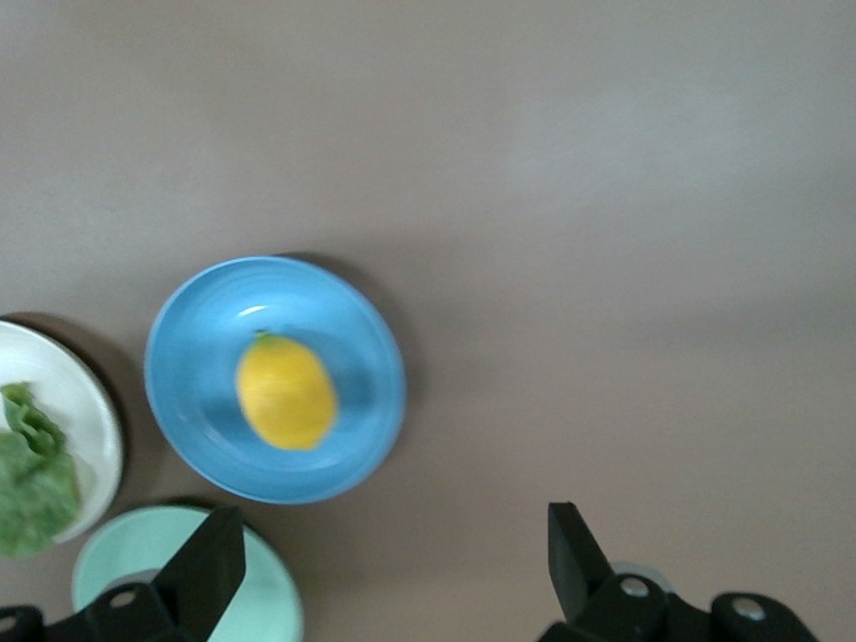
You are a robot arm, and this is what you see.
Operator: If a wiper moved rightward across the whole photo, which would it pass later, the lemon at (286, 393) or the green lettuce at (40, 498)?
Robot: the lemon
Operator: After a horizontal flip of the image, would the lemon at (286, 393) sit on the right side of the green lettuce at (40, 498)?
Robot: no
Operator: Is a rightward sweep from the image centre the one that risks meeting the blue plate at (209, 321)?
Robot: no
